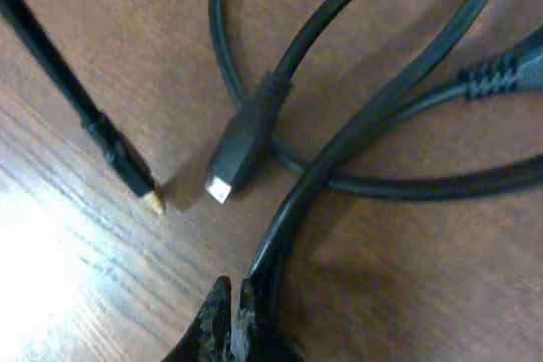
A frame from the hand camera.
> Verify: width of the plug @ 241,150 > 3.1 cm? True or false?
False
